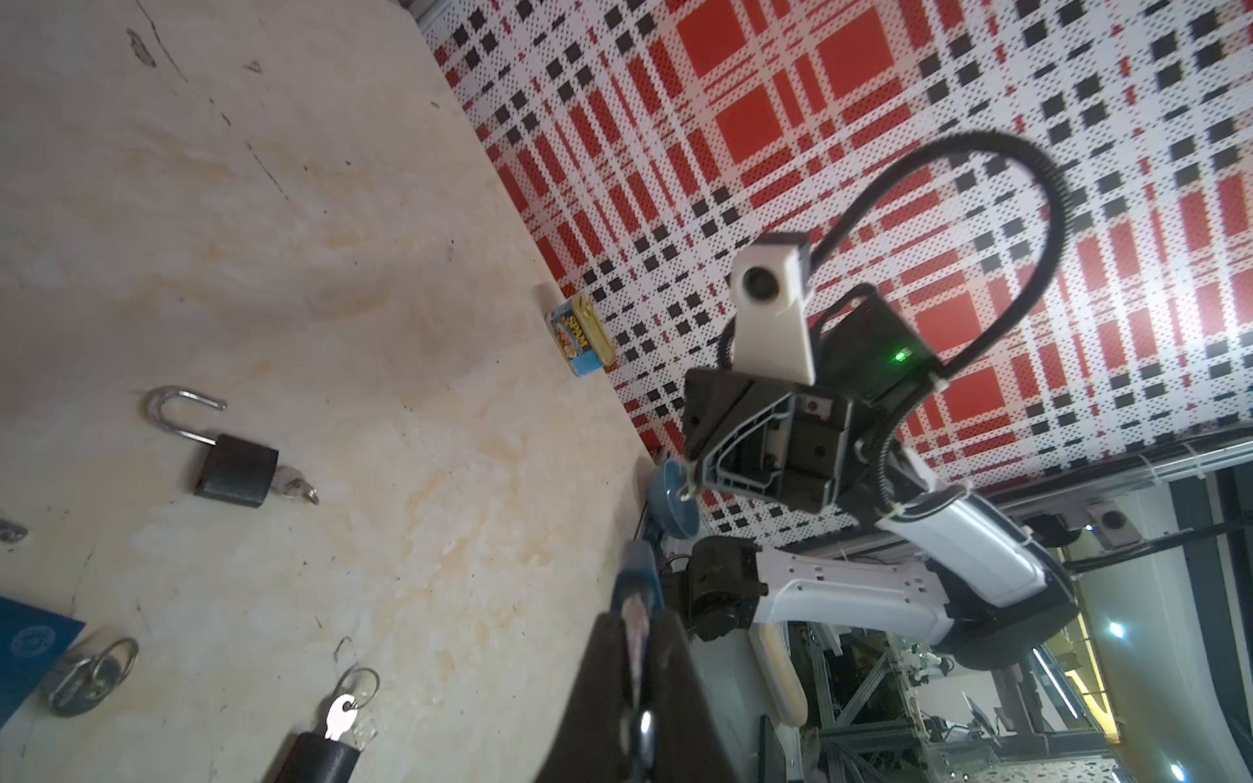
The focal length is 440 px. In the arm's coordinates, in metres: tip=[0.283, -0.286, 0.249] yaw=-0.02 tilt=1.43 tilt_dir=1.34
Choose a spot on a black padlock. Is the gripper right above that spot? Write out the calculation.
Black padlock: at (241, 463)
Where the gripper would land: (631, 642)
Offset right in the picture ≈ -0.050 m
Offset up in the picture ≈ 0.119 m
Picture right, in the arm's axes = (cos(yaw), sin(yaw)) = (cos(-0.02), sin(-0.02)) = (1.000, -0.020)
Picture up, in the arm's axes = (-sin(yaw), cos(yaw)) = (0.020, 1.000)
Move = offset right × picture right + offset up × picture up = -0.050 × (1.000, -0.020) + 0.119 × (0.020, 1.000) = (-0.048, 0.120) m
New position = tip + move = (0.283, -0.286) + (-0.048, 0.120) = (0.235, -0.166) m
Length of the move = √((-0.048)² + 0.120²) = 0.129 m
Lined up (within 0.02 m)? 0.129 ≥ 0.02, so no
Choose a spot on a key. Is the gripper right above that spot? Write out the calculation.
Key: at (341, 713)
Where the gripper would land: (631, 642)
Offset right in the picture ≈ 0.062 m (measured parallel to the ground, though from here the point appears left of the landing spot)
Offset up in the picture ≈ 0.037 m (measured parallel to the ground, though from here the point appears below the landing spot)
Picture right, in the arm's axes = (cos(yaw), sin(yaw)) = (cos(-0.02), sin(-0.02)) = (1.000, -0.020)
Picture up, in the arm's axes = (-sin(yaw), cos(yaw)) = (0.020, 1.000)
Move = offset right × picture right + offset up × picture up = 0.062 × (1.000, -0.020) + 0.037 × (0.020, 1.000) = (0.063, 0.036) m
New position = tip + move = (0.283, -0.286) + (0.063, 0.036) = (0.346, -0.250) m
Length of the move = √(0.063² + 0.036²) = 0.073 m
Lined up (within 0.02 m)? 0.073 ≥ 0.02, so no
